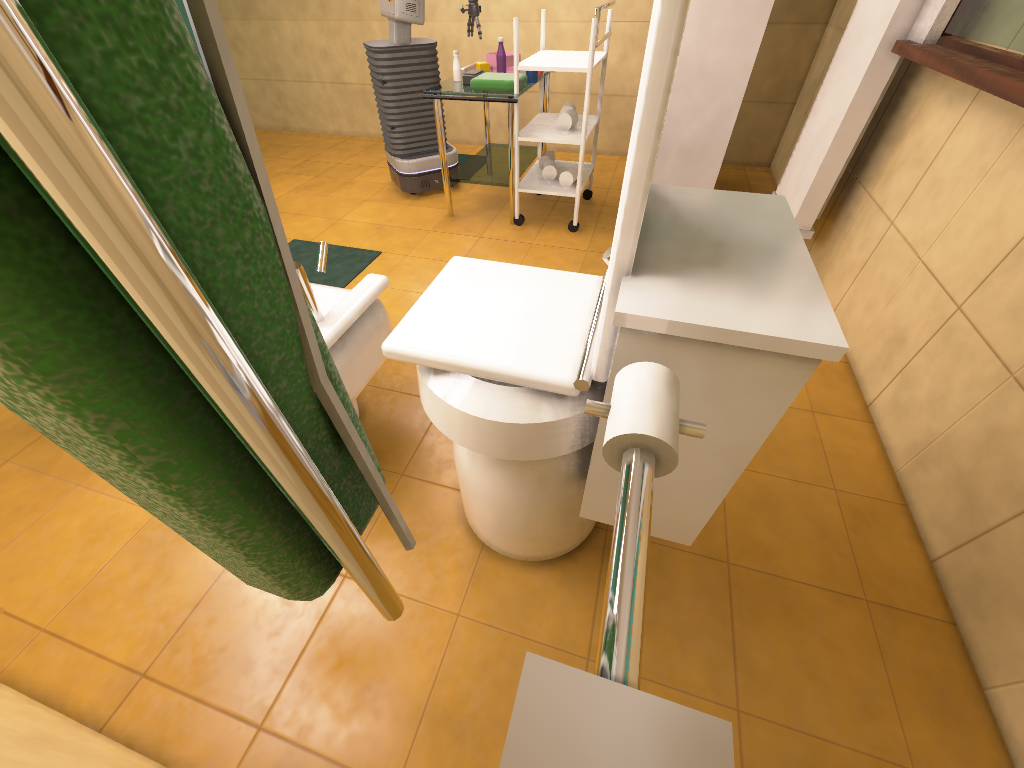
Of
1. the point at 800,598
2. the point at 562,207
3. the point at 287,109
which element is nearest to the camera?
the point at 800,598

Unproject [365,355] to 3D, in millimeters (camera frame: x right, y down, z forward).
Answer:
(-443, -86, 1231)

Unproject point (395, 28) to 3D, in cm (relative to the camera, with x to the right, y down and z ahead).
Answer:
(-71.4, -217.9, 249.9)

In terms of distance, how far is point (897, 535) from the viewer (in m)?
1.195

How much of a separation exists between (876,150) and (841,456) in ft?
4.837

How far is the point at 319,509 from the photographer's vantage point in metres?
0.317

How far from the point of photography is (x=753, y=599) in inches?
42.54

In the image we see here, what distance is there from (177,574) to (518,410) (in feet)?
3.785

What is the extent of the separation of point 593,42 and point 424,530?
2267 millimetres

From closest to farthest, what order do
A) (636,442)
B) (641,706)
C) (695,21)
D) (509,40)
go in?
(641,706) → (636,442) → (695,21) → (509,40)

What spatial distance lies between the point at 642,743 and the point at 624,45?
4.096 metres

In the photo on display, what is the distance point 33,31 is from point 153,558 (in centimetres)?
150.8

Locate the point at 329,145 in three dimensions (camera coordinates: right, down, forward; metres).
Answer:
(-1.791, -2.341, 4.002)

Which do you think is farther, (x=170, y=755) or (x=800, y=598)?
(x=800, y=598)

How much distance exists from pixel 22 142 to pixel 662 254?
577 mm

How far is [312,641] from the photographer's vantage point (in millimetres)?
1027

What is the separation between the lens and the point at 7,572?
3.801 ft

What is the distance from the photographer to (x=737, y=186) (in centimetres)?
310.3

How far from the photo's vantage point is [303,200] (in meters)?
3.036

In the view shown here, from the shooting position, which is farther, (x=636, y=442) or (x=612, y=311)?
(x=612, y=311)

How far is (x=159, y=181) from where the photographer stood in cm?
19.6

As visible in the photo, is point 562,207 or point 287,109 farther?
point 287,109

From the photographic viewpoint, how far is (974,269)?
1.195 meters
